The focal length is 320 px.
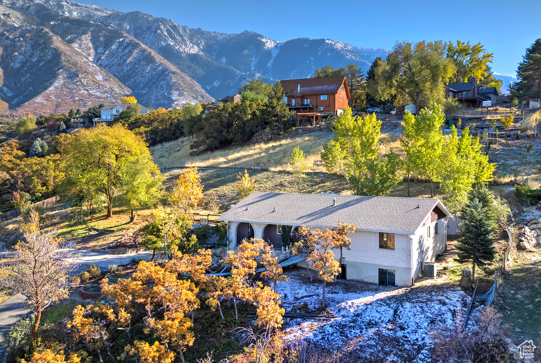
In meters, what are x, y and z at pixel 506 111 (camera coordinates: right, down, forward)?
(44.90, -13.43, 61.50)

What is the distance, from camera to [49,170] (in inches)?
2152

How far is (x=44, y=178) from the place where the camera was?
2160 inches

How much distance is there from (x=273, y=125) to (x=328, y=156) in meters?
27.0

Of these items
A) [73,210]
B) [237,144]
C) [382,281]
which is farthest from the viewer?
[237,144]

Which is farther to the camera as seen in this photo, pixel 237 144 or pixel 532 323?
pixel 237 144

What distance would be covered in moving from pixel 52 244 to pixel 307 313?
15.3 metres

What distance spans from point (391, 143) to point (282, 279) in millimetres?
37432

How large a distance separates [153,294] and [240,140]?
4942 centimetres

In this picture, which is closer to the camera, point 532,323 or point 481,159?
point 532,323

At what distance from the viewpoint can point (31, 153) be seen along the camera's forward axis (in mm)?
78062

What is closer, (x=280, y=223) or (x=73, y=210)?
(x=280, y=223)

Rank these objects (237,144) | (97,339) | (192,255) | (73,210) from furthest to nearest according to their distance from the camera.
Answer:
(237,144)
(73,210)
(192,255)
(97,339)

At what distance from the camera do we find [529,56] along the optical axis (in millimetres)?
66812

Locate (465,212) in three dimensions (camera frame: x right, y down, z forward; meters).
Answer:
(12.46, 2.01, 20.62)

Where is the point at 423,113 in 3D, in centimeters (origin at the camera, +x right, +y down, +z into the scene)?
(1501, -669, 3159)

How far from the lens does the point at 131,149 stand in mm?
40281

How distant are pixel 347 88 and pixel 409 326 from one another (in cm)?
6285

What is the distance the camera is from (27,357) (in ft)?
55.9

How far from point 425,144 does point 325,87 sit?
135 feet

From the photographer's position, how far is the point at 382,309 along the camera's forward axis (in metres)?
16.8

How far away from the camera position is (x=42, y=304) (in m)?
18.1

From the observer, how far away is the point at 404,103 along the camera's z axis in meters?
65.8
